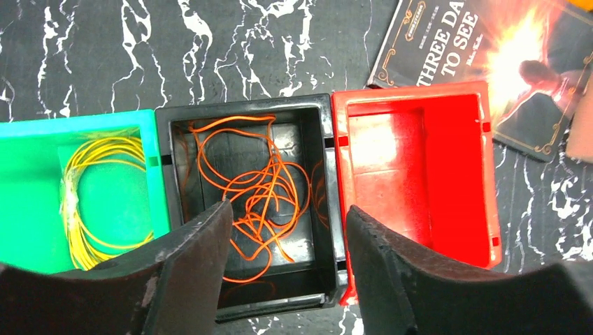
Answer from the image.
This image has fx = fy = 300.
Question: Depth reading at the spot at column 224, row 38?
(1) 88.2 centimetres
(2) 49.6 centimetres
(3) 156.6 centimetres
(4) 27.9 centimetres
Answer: 4

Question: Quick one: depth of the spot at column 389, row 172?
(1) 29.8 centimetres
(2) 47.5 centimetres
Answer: 1

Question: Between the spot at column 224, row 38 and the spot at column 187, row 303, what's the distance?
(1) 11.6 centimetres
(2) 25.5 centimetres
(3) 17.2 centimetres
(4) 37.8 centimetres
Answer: 2

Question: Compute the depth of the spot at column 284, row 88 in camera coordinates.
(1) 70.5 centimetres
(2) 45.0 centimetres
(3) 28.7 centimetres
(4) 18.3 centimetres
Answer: 3

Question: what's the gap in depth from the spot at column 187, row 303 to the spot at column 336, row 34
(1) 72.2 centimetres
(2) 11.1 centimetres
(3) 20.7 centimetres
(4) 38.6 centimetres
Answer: 3

